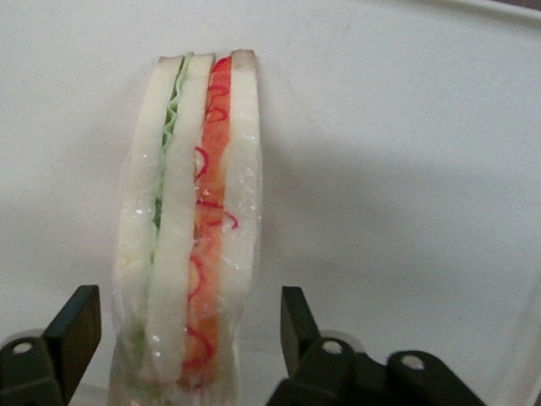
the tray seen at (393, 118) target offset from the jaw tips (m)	0.095 to the right / 0.068 up / 0.051 forward
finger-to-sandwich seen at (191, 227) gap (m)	0.034
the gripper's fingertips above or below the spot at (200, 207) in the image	below
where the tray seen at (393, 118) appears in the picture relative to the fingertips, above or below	above
